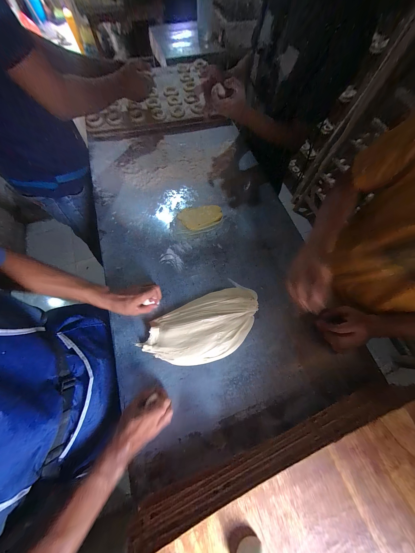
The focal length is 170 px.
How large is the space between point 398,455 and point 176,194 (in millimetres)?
850

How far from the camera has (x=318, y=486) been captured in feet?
0.984

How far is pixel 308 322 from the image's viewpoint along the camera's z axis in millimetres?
463

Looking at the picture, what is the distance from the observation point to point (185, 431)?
1.270 feet

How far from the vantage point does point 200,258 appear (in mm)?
538

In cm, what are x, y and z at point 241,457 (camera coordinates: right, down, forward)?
(7.1, 37.6, 36.4)

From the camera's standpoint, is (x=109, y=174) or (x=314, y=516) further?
(x=109, y=174)

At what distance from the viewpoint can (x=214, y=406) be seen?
40.4 centimetres

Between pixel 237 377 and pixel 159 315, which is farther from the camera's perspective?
pixel 159 315

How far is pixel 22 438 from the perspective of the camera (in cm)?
20.7

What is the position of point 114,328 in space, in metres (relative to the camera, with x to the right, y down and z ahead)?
(-0.242, 0.136, 0.457)

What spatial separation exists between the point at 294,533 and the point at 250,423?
14.6 cm

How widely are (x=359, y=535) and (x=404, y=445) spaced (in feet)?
0.536

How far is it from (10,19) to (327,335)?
3.726ft

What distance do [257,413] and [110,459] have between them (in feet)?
0.995

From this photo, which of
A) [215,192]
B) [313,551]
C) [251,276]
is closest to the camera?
[313,551]

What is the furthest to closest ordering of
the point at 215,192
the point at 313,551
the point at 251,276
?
the point at 215,192, the point at 251,276, the point at 313,551

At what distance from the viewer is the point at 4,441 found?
0.603 feet

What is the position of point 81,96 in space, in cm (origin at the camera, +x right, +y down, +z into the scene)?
(-47.1, -67.3, 65.3)

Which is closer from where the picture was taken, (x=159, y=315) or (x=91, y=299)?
(x=91, y=299)

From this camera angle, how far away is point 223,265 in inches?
21.05

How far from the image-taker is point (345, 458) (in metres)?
0.315

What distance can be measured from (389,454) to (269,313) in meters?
0.320
